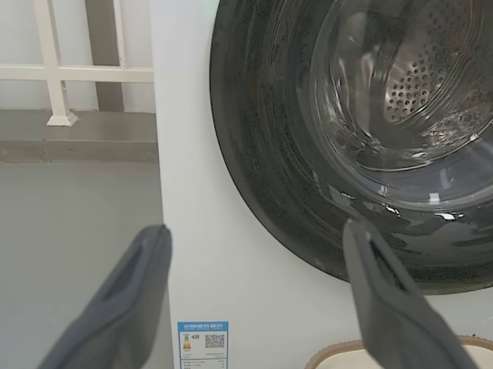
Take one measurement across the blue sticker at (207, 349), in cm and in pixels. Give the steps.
Real span ~ 6.4 cm
Endpoints: (177, 349), (228, 349)
Span in the image = 228 - 177 = 51 px
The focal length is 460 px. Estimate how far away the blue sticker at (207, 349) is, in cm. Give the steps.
Depth = focal length * real span / span in the image = 460 * 6.4 / 51 = 57.7 cm
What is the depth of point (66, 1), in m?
1.084
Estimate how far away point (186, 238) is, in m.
0.495
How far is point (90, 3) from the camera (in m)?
1.063
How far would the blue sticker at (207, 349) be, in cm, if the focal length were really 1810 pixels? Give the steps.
Depth = focal length * real span / span in the image = 1810 * 6.4 / 51 = 227.1 cm
